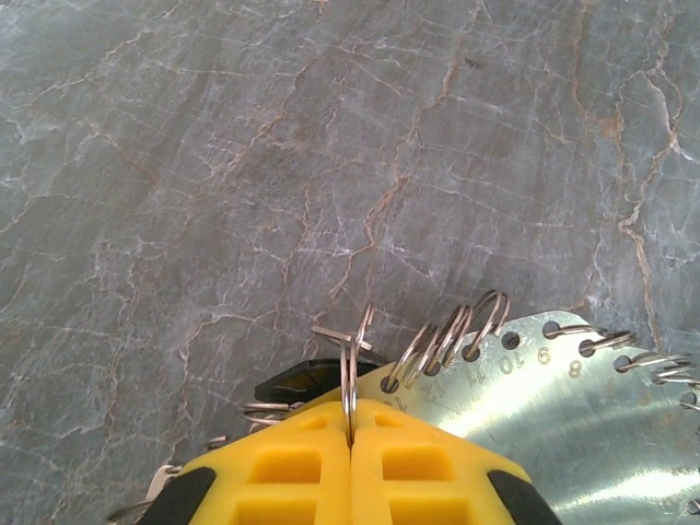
* **L/R offset from the fingertips to the numbered metal strip:** right 0.073 m
* **the numbered metal strip vertical misalignment, end effector frame:** down 0.027 m
* **the numbered metal strip depth along approach from the fingertips:** 0.020 m
